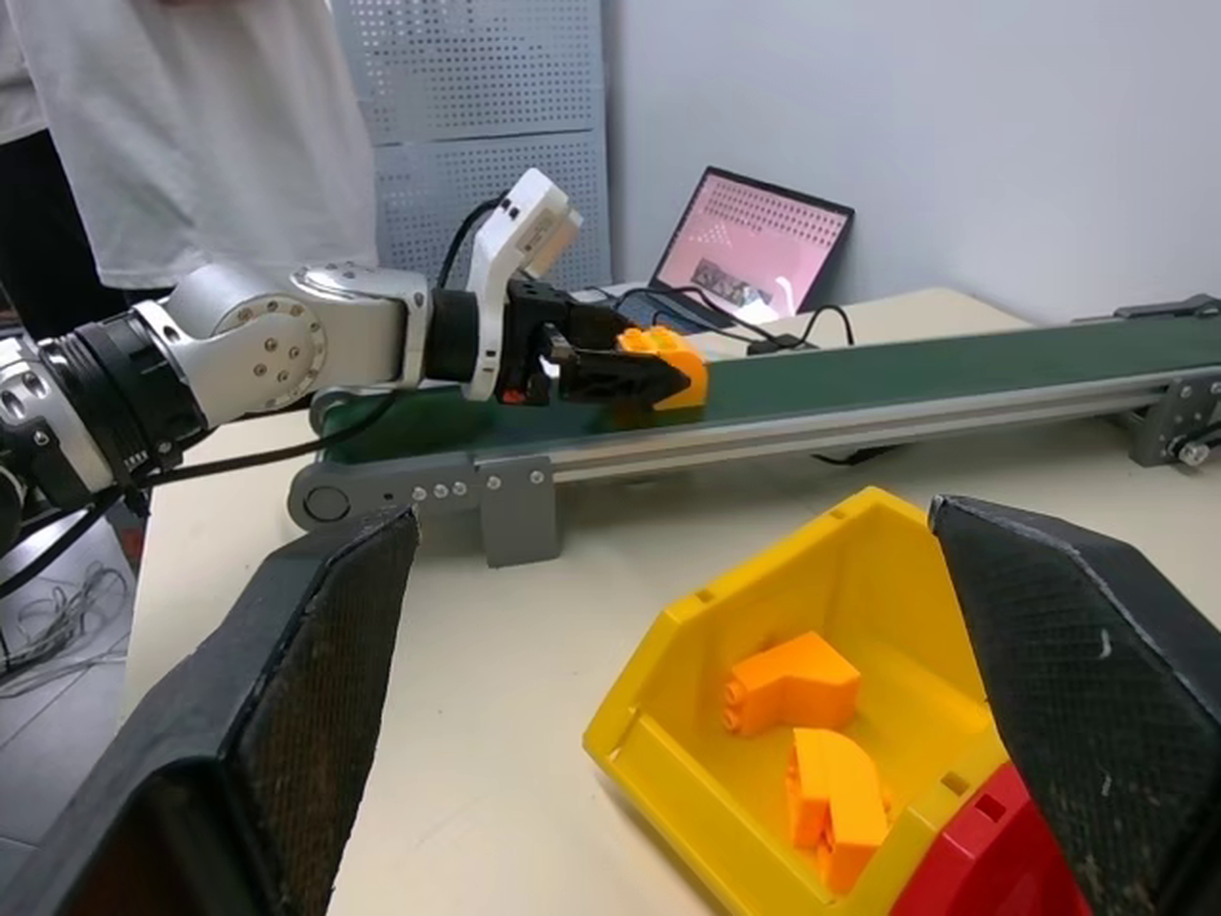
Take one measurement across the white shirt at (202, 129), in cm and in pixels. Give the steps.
Real span ~ 33.0 cm
Edges: (57, 146), (359, 112)
Apparent span = sqrt((359 - 57)**2 + (146 - 112)**2) = 304 px
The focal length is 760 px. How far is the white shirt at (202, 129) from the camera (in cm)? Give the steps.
Depth = focal length * real span / apparent span = 760 * 33.0 / 304 = 82.5 cm
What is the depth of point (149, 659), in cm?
37.8
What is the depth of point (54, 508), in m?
0.302
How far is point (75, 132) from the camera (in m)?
0.824
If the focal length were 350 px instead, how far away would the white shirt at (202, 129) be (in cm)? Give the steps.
Depth = focal length * real span / apparent span = 350 * 33.0 / 304 = 38.0 cm
